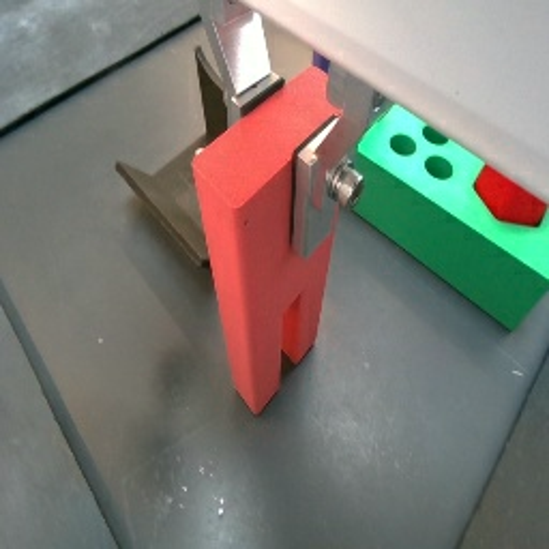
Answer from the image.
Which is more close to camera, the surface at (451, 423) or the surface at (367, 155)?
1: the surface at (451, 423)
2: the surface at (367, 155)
1: the surface at (451, 423)
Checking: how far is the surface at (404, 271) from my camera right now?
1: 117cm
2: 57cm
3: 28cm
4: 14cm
3: 28cm
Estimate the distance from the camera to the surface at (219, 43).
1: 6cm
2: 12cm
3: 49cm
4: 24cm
2: 12cm
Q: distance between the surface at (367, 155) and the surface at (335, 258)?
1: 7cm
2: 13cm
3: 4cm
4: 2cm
1: 7cm
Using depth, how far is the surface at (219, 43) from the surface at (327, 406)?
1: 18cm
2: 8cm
1: 18cm
